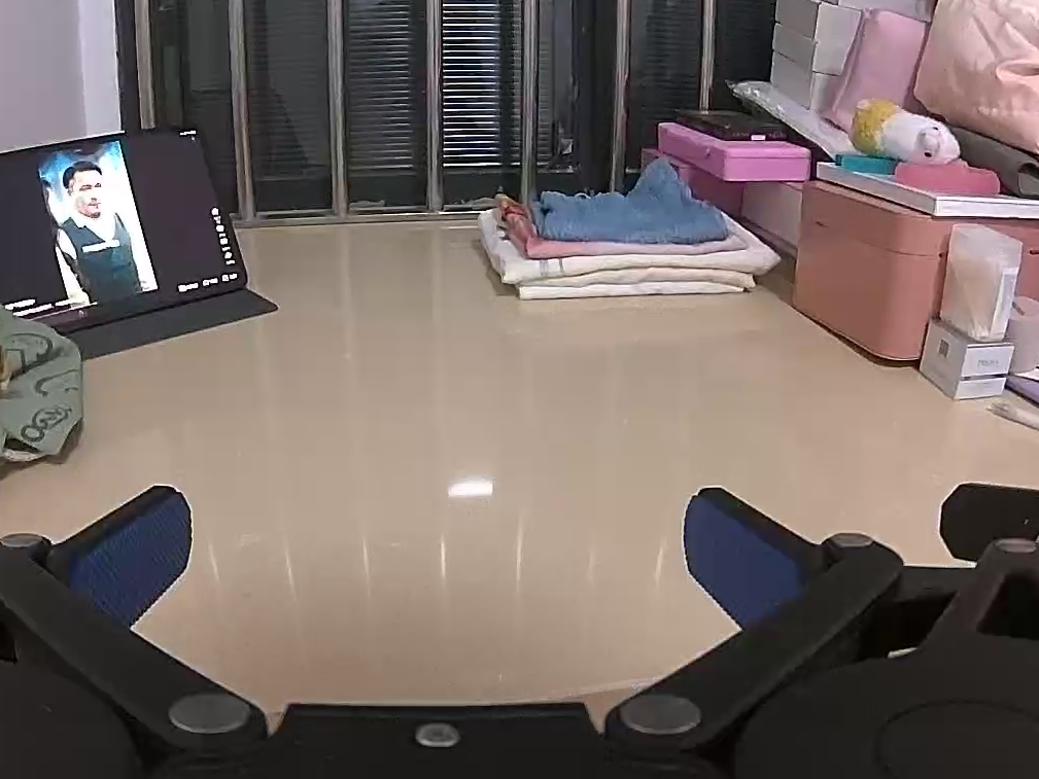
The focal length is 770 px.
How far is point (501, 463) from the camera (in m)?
0.47
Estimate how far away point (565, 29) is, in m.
1.03
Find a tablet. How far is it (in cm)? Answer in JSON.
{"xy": [81, 234], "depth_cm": 67.8}
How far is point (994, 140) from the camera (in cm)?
59.8
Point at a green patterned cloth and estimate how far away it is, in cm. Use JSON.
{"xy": [35, 415], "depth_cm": 44.0}
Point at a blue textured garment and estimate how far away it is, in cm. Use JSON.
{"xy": [659, 210], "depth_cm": 81.9}
